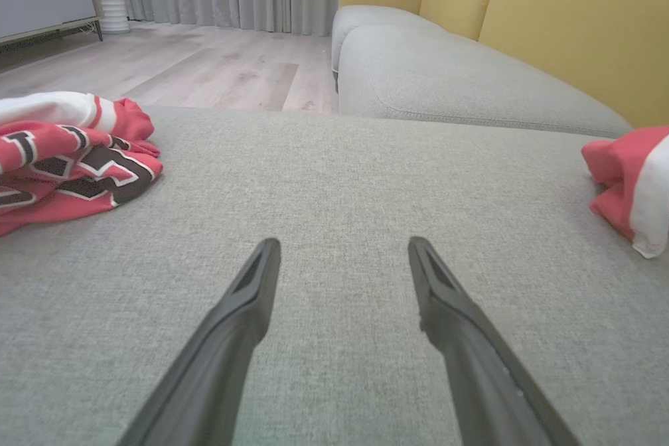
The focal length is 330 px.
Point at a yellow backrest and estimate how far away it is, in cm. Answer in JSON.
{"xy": [648, 35], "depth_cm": 66.4}
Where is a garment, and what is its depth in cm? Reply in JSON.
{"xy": [40, 158], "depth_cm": 17.3}
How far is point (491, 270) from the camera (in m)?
0.19
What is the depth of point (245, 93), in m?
1.60
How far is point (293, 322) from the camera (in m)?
0.16
